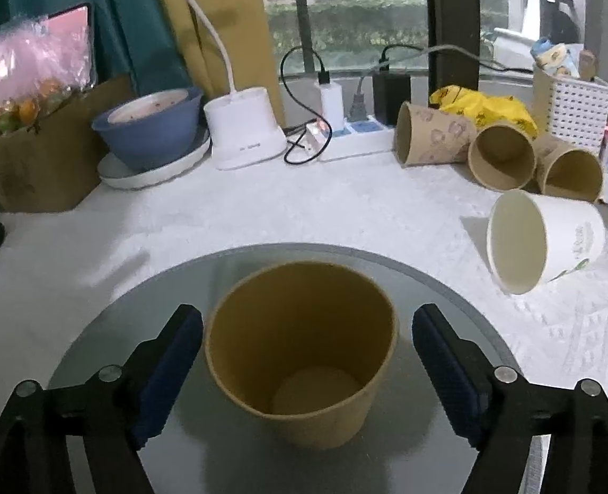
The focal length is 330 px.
closer to camera: the point at (75,391) or the point at (562,46)?

the point at (75,391)

How far is the point at (82,200) from me, looking through this camera in mm? No need to be exact.

about 388 millimetres

The point at (114,44) — depth in mm? No need to be exact.

about 405 millimetres

Which has the larger distance to the camera, the point at (276,81) or the point at (285,203)?

the point at (276,81)

